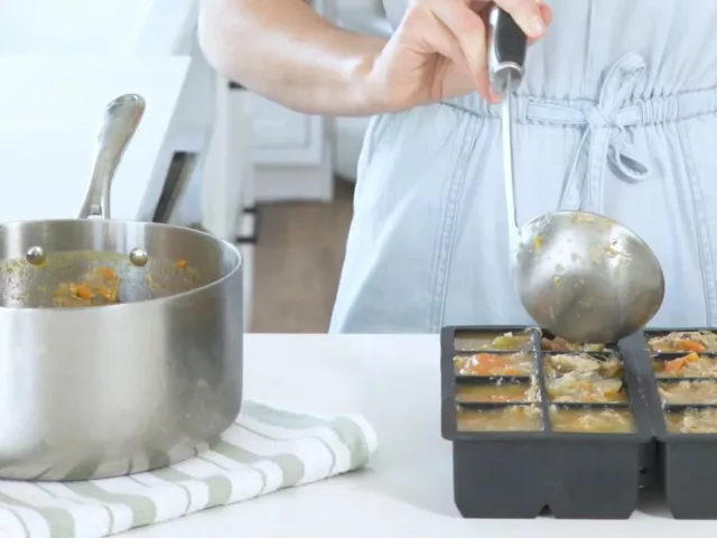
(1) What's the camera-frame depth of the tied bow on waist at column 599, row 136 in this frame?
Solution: 1380mm, roughly.
